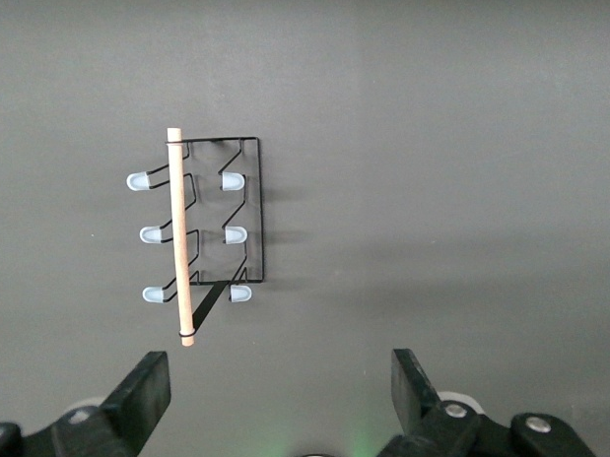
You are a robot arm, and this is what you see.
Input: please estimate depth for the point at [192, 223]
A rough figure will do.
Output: 23 in
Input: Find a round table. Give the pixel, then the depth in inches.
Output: round table not found
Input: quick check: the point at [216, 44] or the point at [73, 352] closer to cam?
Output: the point at [216, 44]
